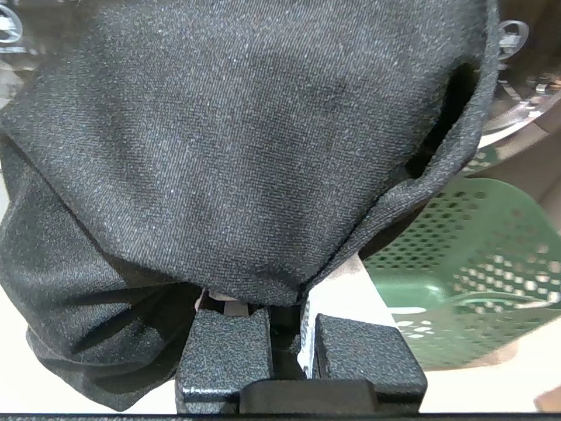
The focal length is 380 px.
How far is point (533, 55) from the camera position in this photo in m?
0.566

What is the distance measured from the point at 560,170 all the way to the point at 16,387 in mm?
1116

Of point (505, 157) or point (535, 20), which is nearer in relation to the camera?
point (535, 20)

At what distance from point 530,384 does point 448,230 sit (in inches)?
14.07

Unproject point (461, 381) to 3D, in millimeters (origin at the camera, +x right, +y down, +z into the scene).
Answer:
(357, 340, 777)

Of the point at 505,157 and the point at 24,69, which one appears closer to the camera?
the point at 24,69

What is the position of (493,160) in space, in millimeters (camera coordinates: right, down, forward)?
(359, -85, 674)

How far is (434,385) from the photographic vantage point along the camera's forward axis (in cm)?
74.9

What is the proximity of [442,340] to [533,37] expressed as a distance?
0.462 metres

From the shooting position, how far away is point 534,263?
69.4cm

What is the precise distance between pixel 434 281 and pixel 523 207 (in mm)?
260

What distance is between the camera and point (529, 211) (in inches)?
27.99

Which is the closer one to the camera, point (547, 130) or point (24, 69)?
point (24, 69)

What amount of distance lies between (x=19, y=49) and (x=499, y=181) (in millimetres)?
823

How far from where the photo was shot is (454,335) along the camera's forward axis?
0.615 meters

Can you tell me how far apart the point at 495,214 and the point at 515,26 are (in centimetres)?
35.4

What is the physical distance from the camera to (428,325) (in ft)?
1.875

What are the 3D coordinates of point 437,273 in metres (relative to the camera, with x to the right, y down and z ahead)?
(0.351, 0.143, 0.889)

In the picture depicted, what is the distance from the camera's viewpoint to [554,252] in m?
0.662

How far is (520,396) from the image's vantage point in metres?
0.783

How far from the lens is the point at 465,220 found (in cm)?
78.3
